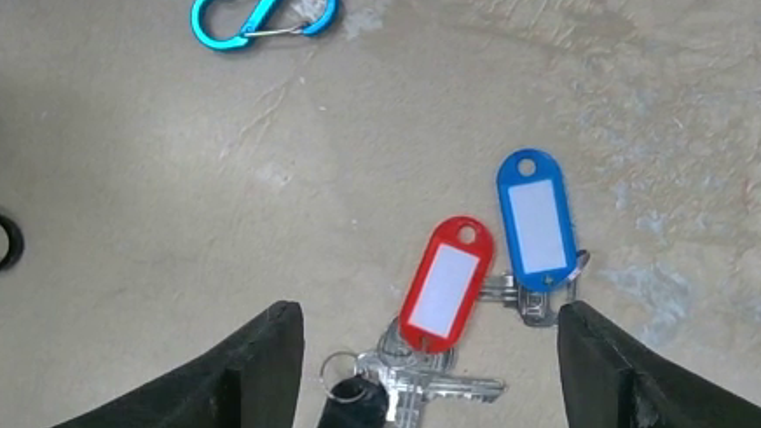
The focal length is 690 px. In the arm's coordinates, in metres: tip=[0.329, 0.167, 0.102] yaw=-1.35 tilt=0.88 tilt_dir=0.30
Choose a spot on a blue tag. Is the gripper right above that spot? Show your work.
Blue tag: at (529, 179)
Where the gripper would land: (457, 287)
Error right in the picture ≈ 0.025 m
Error up in the picture ≈ 0.037 m
Picture right, in the arm's axes = (cos(yaw), sin(yaw)) = (cos(-1.35), sin(-1.35)) = (0.219, -0.976)
Picture up, in the arm's axes = (-sin(yaw), cos(yaw)) = (0.976, 0.219)
Move = error right · picture right + error up · picture up = 0.025 · (0.219, -0.976) + 0.037 · (0.976, 0.219) = (0.042, -0.016) m
New position = tip + move = (0.329, 0.167) + (0.042, -0.016) = (0.371, 0.151) m
Distance to move = √(0.042² + (-0.016)²) = 0.045 m
Lined up (within 0.02 m)? 0.045 ≥ 0.02, so no
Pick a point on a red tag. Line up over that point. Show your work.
Red tag: at (454, 262)
Where the gripper would land: (457, 287)
Error right in the picture ≈ -0.001 m
Error up in the picture ≈ 0.008 m
Picture right, in the arm's axes = (cos(yaw), sin(yaw)) = (cos(-1.35), sin(-1.35)) = (0.219, -0.976)
Picture up, in the arm's axes = (-sin(yaw), cos(yaw)) = (0.976, 0.219)
Move = error right · picture right + error up · picture up = -0.001 · (0.219, -0.976) + 0.008 · (0.976, 0.219) = (0.008, 0.003) m
New position = tip + move = (0.329, 0.167) + (0.008, 0.003) = (0.337, 0.170) m
Distance to move = √(0.008² + 0.003²) = 0.009 m
Lined up before moving (within 0.02 m)? 0.009 < 0.02, so yes
